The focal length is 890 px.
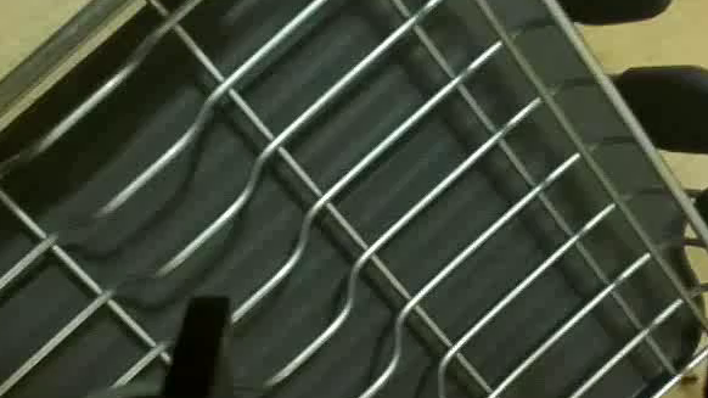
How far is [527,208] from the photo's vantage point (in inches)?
16.25

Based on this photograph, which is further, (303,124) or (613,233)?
(613,233)

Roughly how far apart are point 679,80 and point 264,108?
0.173m

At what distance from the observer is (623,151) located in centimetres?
41.9

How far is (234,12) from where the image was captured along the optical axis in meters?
0.358

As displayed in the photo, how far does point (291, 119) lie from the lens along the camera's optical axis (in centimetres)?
37.4

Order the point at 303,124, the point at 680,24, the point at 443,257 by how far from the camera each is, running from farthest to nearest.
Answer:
1. the point at 680,24
2. the point at 443,257
3. the point at 303,124

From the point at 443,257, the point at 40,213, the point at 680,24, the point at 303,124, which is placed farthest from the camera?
the point at 680,24

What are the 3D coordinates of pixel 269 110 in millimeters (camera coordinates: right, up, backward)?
(-35, 37, -371)

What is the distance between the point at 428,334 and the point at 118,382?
140mm

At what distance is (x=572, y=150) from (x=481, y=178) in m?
0.045

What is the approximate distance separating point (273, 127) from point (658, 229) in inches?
7.58

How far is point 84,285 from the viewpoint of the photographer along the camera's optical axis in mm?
356

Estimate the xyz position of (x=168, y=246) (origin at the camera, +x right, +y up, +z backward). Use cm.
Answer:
(-7.7, -2.0, -36.6)

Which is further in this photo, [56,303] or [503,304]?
[503,304]

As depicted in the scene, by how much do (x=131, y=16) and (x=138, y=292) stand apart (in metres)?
0.111

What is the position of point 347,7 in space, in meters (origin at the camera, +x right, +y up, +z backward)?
(-0.003, 0.079, -0.372)

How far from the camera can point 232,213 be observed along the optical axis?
0.372 meters

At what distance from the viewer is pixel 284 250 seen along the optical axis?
1.259ft

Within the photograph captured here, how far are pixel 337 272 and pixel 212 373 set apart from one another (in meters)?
0.266

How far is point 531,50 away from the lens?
0.398 meters

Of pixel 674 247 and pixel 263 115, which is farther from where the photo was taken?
pixel 674 247

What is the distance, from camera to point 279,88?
0.370 m
